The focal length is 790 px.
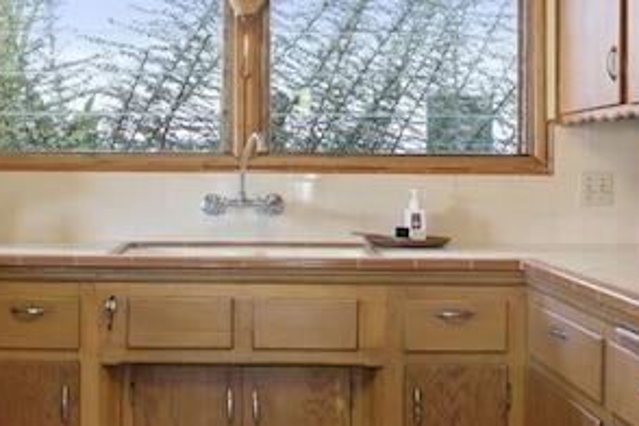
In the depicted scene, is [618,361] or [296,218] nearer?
[618,361]

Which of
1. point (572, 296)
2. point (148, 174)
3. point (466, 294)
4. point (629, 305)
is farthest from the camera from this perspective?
point (148, 174)

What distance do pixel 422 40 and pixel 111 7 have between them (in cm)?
108

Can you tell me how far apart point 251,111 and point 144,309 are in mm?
833

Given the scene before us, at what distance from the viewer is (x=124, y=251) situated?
232 cm

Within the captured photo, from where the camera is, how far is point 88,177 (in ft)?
8.58

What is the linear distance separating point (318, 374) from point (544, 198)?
1.03 meters

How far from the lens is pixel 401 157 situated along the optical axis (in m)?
2.72

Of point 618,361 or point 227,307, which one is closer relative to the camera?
point 618,361

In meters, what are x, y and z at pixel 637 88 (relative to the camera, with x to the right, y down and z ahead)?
(0.82, -0.33, 2.11)

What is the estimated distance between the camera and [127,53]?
266cm

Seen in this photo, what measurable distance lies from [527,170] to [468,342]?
2.56 feet

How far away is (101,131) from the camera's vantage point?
2.67m

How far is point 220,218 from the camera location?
2662mm

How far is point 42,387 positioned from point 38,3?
132 centimetres

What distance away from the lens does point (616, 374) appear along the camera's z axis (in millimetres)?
1641

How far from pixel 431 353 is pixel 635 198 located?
104cm

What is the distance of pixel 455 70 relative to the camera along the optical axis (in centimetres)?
276

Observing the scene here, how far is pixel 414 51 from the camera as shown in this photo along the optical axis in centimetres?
274

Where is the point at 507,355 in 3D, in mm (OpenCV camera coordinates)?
(501, 380, 2210)

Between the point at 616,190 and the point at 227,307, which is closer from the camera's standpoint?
the point at 227,307

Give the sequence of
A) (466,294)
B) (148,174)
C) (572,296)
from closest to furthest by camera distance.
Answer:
1. (572,296)
2. (466,294)
3. (148,174)

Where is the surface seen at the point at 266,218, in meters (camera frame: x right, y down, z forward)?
(-0.18, 0.02, 2.68)
